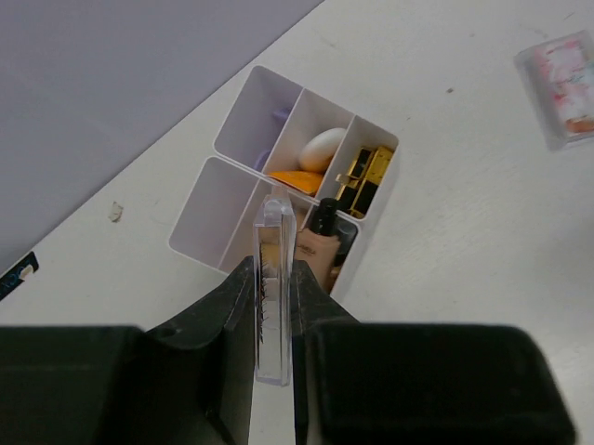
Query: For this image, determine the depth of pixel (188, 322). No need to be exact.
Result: Roughly 8cm.
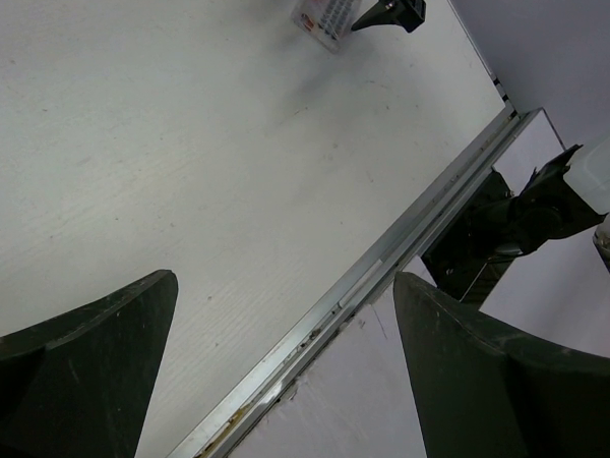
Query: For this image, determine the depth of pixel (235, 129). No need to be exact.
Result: Roughly 36cm.
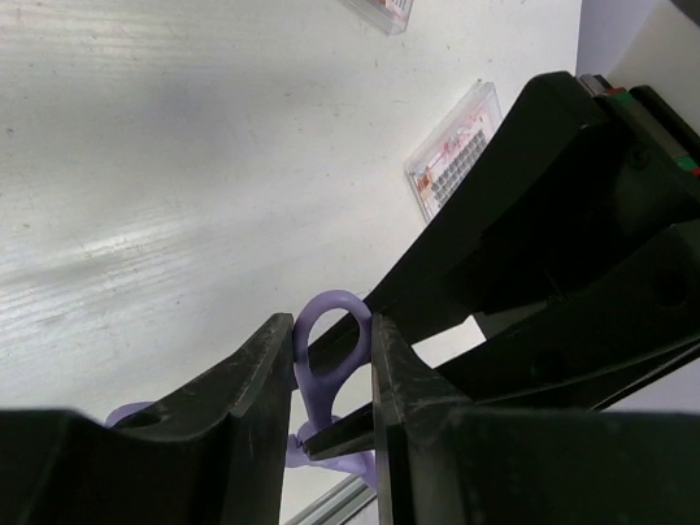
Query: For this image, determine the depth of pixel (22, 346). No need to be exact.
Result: Roughly 22cm.
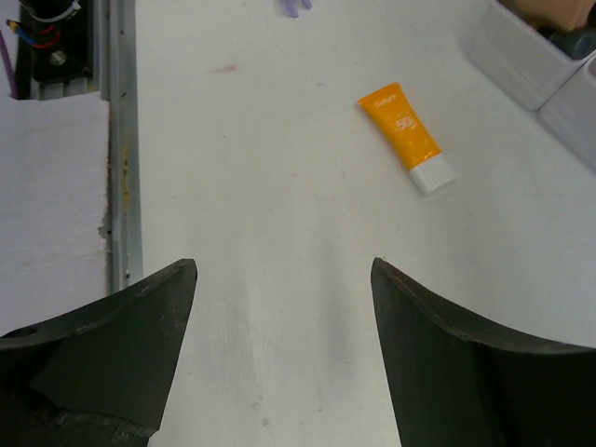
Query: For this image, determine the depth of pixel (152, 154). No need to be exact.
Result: Roughly 39cm.
